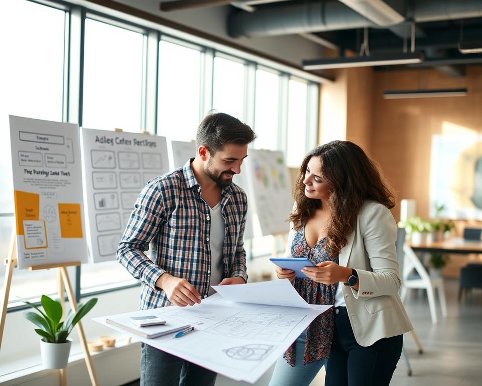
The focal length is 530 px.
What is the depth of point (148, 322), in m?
1.706
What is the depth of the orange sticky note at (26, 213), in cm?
312.9
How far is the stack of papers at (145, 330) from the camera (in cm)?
167.3
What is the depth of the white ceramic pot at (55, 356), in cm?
304.5
